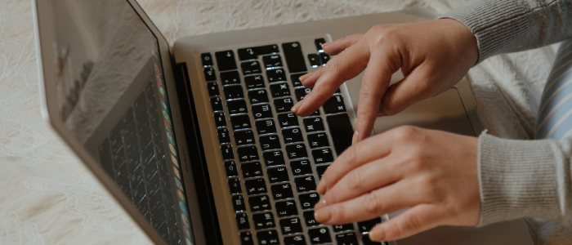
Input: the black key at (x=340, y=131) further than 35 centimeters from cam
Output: Yep
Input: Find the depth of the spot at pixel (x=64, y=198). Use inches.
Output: Looks like 33.4 inches.
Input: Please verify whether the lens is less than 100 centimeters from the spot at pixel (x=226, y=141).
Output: Yep
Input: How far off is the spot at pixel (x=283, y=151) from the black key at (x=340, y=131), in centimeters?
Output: Looks like 6.9 centimeters.
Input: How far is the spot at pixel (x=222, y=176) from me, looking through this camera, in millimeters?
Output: 806 millimeters.
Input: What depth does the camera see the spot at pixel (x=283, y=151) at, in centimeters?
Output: Looks like 82.6 centimeters.
